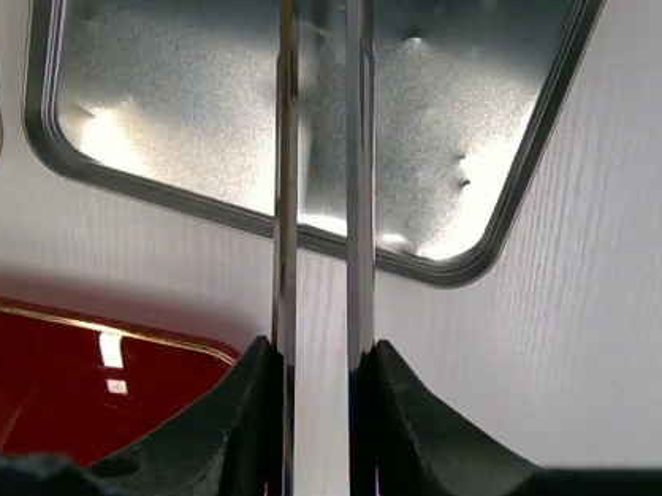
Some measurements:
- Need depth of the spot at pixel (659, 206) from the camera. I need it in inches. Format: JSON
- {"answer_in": 9.2}
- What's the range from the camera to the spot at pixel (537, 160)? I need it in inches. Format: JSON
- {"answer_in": 9.1}
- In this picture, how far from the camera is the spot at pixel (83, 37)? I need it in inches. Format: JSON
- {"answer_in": 9.1}
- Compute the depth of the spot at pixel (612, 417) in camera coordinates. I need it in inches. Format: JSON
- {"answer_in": 10.4}
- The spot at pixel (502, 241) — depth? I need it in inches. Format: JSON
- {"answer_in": 9.5}
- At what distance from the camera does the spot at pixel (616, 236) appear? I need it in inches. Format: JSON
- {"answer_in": 9.4}
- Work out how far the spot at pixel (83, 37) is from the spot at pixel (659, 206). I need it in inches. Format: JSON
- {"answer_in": 8.8}
